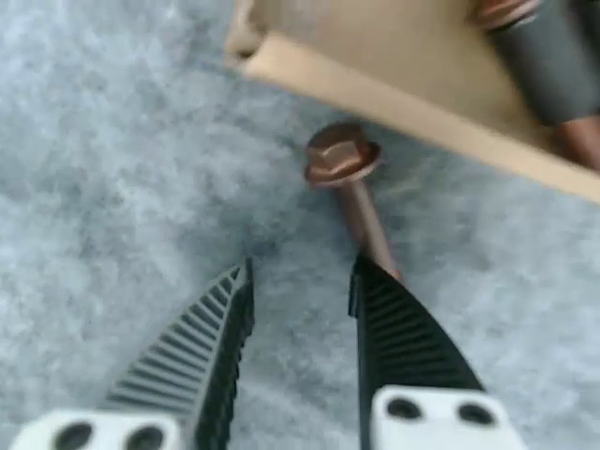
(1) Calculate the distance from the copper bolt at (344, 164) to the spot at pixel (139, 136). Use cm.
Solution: 5.3
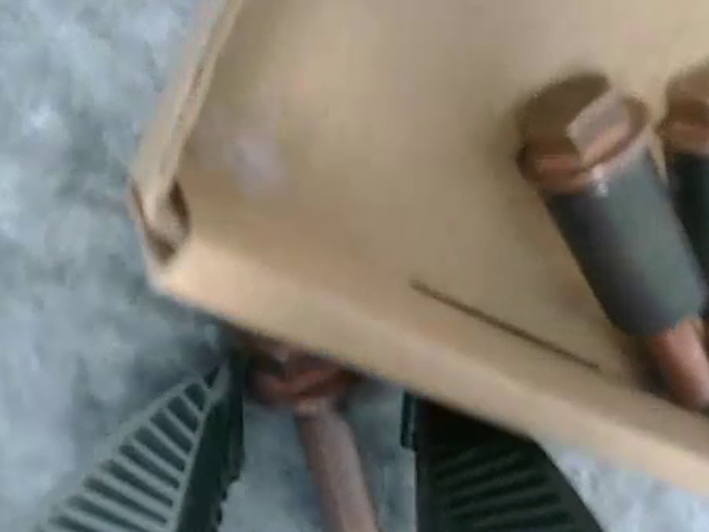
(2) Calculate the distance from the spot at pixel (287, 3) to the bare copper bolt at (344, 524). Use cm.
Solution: 8.9
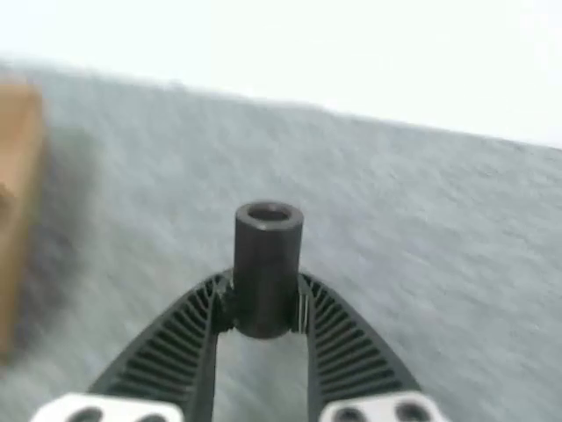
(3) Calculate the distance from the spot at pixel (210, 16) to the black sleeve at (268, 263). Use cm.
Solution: 28.1
